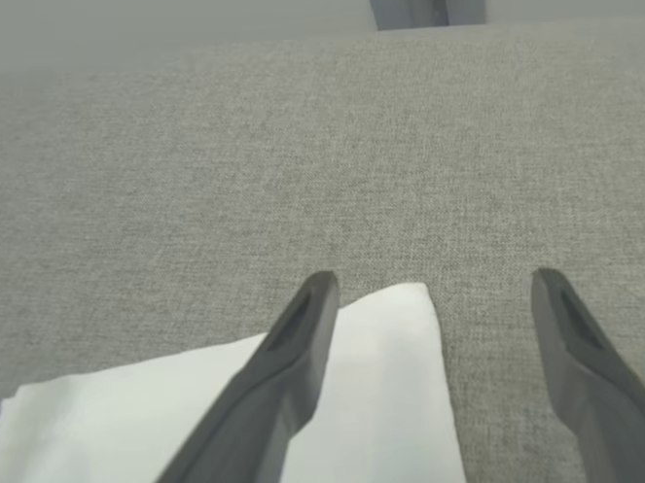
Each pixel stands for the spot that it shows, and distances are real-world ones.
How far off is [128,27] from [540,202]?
599 mm

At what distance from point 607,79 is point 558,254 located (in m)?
0.09

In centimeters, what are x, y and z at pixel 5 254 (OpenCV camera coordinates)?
(-12.2, 0.4, 21.6)

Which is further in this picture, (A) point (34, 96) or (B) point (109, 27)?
(B) point (109, 27)

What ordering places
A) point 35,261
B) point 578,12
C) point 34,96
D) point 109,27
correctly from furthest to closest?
point 109,27 > point 578,12 > point 34,96 > point 35,261

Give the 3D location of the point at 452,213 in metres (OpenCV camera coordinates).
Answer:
(0.046, -0.010, 0.168)

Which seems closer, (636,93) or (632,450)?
(632,450)

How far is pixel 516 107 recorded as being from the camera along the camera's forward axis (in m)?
0.19

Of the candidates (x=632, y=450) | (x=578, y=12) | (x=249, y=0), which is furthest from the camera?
(x=249, y=0)

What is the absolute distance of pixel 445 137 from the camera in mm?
189

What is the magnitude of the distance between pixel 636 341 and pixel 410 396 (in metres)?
0.07

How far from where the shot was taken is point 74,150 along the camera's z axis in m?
0.25

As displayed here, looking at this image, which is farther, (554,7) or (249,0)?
(249,0)

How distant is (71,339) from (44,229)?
0.192ft

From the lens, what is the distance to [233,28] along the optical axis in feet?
1.85

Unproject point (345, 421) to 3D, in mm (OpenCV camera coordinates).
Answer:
(7, 49, 137)

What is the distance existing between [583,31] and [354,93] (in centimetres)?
11.4

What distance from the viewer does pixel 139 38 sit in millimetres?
625

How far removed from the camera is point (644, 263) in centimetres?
13.8

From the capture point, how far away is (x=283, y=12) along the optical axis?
20.59 inches

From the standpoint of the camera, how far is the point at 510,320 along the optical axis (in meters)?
0.14

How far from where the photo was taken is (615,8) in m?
0.40
